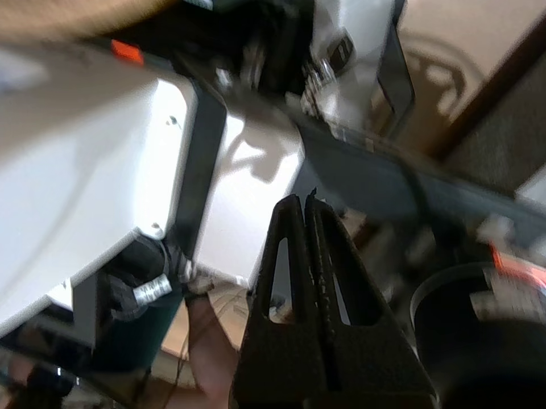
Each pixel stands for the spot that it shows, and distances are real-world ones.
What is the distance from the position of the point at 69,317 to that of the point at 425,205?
34.3 cm

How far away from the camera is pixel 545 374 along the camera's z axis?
0.605 ft

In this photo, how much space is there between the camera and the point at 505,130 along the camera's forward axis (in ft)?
1.899

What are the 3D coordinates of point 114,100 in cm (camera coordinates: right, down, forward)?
(-8.9, -5.8, 20.3)

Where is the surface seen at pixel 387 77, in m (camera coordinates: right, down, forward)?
(0.150, -0.167, 0.488)

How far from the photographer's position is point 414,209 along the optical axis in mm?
264

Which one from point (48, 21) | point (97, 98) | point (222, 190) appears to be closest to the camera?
point (48, 21)

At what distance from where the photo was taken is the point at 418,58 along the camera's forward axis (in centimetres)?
73.7

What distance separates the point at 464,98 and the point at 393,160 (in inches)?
24.45

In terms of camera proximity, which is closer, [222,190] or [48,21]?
[48,21]

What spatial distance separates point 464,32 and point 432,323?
643 mm

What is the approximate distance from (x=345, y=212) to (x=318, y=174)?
0.039 m

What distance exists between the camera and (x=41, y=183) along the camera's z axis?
16.3 cm

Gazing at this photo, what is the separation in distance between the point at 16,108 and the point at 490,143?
0.649 meters

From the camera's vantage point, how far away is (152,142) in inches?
10.18

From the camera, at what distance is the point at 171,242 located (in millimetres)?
330

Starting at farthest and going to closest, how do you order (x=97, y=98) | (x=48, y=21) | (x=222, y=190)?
(x=222, y=190) > (x=97, y=98) > (x=48, y=21)

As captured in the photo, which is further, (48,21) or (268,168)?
(268,168)

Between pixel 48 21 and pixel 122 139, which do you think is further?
pixel 122 139

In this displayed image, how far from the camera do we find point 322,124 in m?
0.258

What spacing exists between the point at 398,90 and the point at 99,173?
1.370 feet

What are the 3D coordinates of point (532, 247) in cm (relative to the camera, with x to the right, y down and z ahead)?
(18.3, 3.0, 26.3)

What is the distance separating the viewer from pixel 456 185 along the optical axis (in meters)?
0.249
